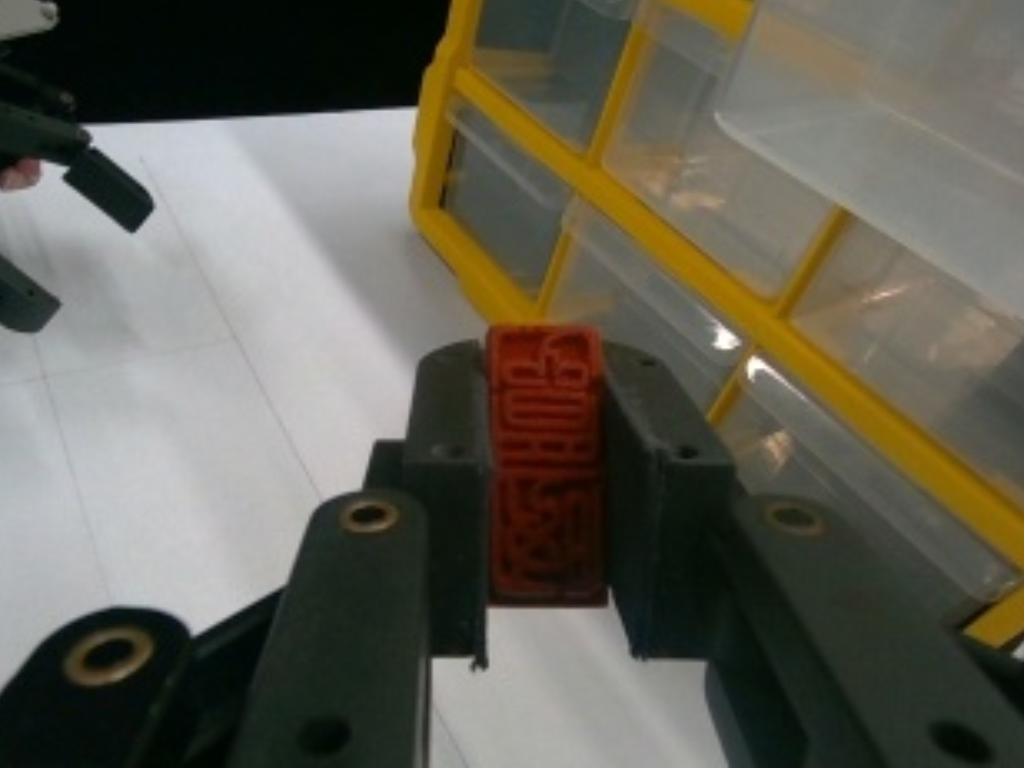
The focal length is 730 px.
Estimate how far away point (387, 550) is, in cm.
6.7
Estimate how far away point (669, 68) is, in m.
0.304
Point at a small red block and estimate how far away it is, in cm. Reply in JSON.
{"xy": [543, 467], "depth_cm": 9.6}
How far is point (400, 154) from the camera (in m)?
0.575
